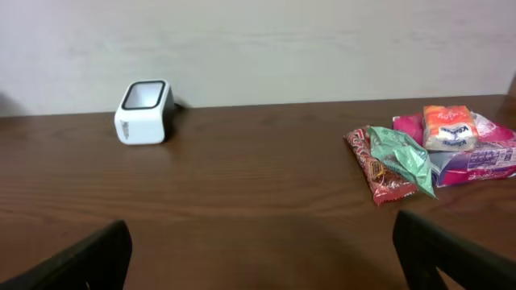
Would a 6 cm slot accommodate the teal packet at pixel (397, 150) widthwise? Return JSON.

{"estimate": true}

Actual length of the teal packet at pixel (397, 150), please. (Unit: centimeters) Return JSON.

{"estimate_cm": 10}

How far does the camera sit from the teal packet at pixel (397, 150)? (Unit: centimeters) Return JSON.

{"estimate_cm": 35}

